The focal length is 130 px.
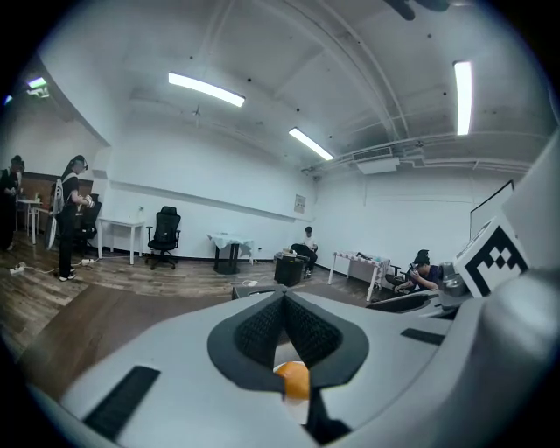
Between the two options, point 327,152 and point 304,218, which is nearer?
point 327,152

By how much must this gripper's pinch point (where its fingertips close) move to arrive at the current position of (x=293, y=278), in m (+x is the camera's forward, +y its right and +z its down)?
(2.472, 0.210, 1.056)

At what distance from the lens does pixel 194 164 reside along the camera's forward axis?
2.630 metres

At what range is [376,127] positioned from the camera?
7.182 feet

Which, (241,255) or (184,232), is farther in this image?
(241,255)

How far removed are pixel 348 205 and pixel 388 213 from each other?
46.65 inches

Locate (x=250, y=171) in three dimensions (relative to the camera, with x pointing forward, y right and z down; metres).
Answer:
(3.430, -0.878, -1.458)

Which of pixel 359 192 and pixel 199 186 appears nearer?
pixel 199 186

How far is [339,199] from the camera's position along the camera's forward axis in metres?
4.048

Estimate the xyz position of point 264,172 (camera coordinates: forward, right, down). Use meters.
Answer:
(3.670, -0.524, -1.491)

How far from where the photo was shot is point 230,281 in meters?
2.256

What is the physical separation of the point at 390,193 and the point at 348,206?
1249mm

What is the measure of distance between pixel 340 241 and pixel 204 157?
4371 mm

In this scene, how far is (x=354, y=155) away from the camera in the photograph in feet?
9.222

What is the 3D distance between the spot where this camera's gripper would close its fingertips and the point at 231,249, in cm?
301.6

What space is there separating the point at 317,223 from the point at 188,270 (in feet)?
13.244

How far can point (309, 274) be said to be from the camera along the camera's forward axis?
10.728 feet

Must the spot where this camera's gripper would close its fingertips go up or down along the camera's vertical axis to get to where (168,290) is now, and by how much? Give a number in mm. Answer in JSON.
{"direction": "down", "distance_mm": 902}

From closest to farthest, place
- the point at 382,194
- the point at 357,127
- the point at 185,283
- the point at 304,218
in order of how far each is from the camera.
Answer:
1. the point at 185,283
2. the point at 357,127
3. the point at 382,194
4. the point at 304,218

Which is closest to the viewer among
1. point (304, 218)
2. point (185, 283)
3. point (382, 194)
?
point (185, 283)

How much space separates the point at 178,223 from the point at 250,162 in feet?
7.846

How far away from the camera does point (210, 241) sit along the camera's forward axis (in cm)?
301.7

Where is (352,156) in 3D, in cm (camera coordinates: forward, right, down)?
(307.6, 184.3, -181.7)

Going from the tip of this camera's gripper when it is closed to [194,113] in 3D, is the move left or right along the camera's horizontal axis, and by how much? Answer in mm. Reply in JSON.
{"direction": "left", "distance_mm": 1710}

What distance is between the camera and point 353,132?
8.419ft

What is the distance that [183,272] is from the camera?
2.077 m

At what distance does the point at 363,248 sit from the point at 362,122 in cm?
308.9
